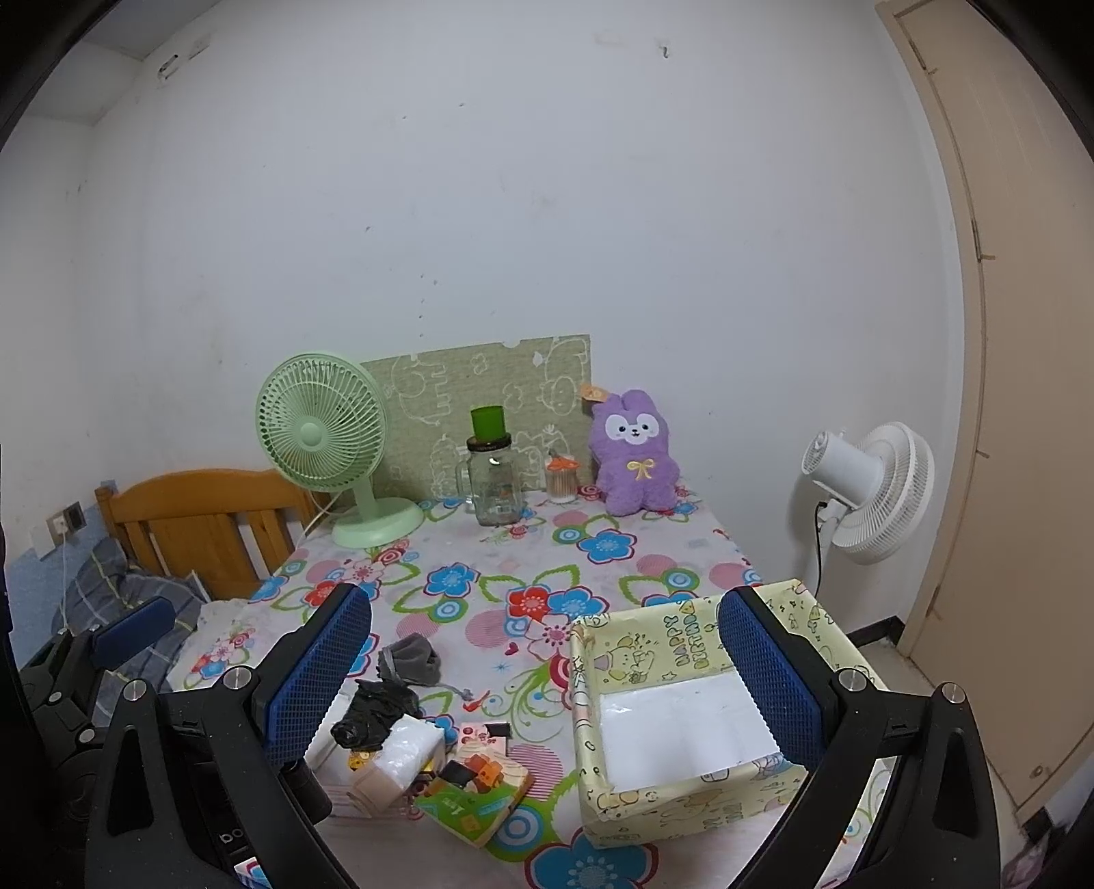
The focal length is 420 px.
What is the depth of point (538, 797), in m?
0.24
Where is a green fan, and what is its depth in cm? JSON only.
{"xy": [322, 438], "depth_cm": 54.4}
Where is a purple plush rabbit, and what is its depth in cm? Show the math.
Pixel: (636, 454)
Edge pixels: (590, 453), (669, 446)
Size in the image = √((669 - 590)² + (453 - 446)²) = 79 px
Physical size ≈ 13.6 cm
Depth = focal length · physical size / size in the image = 420 · 13.6 / 79 = 72.3 cm
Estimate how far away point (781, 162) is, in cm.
59.5
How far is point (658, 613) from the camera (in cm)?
30.1
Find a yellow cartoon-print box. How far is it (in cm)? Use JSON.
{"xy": [684, 807], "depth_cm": 17.0}
